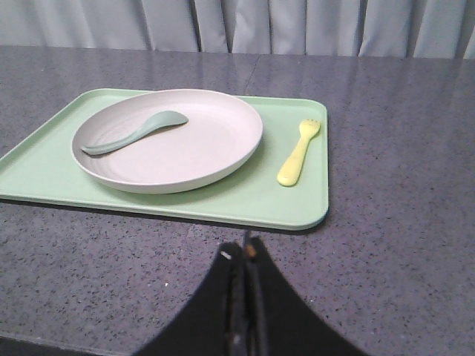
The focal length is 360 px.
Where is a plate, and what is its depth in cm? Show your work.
Position in the image: (185, 157)
Edge pixels: (72, 150), (262, 133)
Size in the image = sqrt((262 - 72)**2 + (150 - 133)**2) = 191 px
Actual size ~ 21.6 cm
Distance = focal length * actual size / size in the image = 360 * 21.6 / 191 = 40.7 cm
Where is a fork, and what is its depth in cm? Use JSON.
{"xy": [289, 173], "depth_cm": 39.7}
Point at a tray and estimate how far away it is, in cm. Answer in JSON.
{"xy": [40, 172], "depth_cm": 42.7}
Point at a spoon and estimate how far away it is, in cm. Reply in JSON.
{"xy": [164, 119], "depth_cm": 48.7}
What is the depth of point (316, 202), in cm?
36.6
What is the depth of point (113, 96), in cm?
59.2
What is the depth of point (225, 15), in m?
0.738
